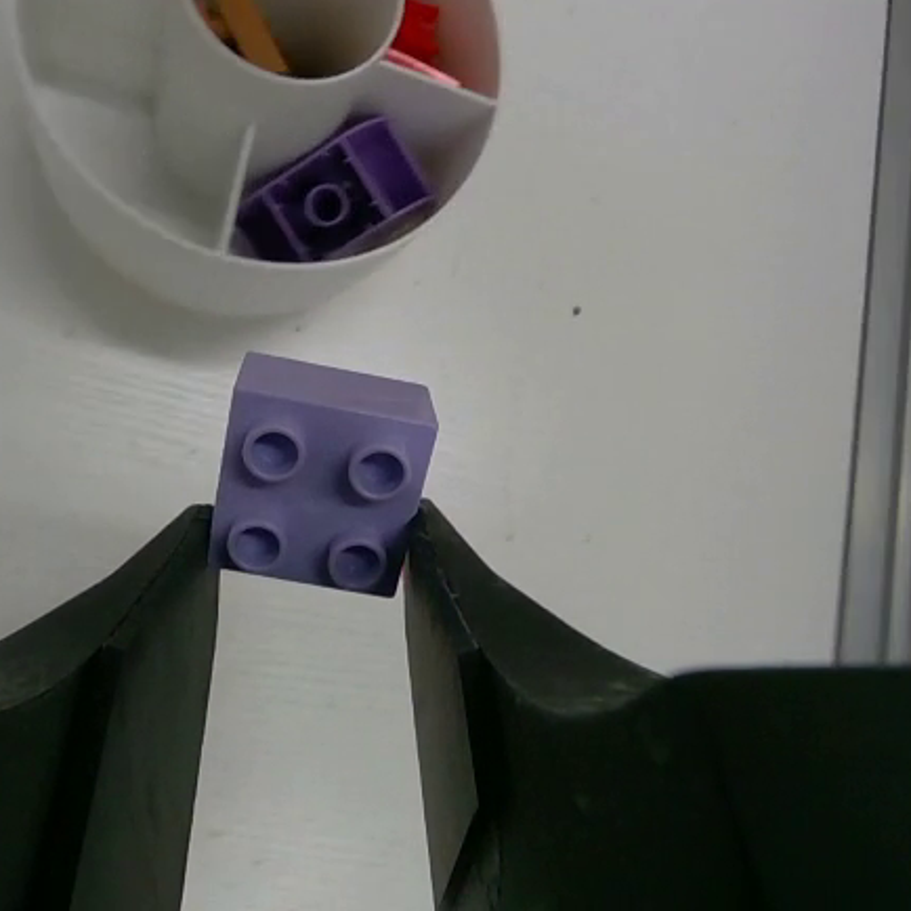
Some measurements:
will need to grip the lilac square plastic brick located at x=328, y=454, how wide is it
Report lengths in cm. 3.1 cm or so.
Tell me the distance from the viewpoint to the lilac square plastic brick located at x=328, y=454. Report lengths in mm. It's about 125 mm away.
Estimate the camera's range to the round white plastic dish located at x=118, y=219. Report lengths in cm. 23.3 cm or so.
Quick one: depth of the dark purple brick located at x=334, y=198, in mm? It's about 270 mm away.
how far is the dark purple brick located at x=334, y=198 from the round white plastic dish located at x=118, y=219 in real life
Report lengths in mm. 73 mm
